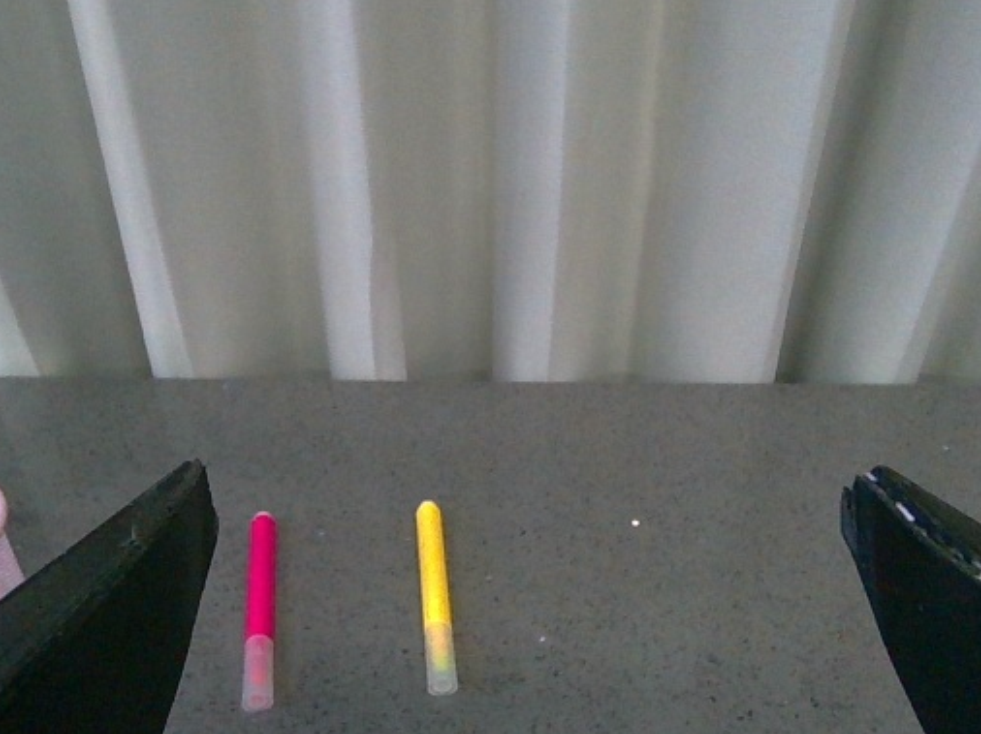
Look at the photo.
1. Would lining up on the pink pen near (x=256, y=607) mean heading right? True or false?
false
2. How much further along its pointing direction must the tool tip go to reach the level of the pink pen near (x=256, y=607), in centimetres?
21.3 cm along the approach axis.
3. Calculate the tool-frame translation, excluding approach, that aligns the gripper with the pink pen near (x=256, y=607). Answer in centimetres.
Go 11.8 cm to the left and 28.5 cm down.
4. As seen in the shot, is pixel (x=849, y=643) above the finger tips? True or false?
False.
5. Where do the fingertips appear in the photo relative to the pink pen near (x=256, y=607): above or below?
In the photo, the fingertips are above the pink pen near (x=256, y=607).
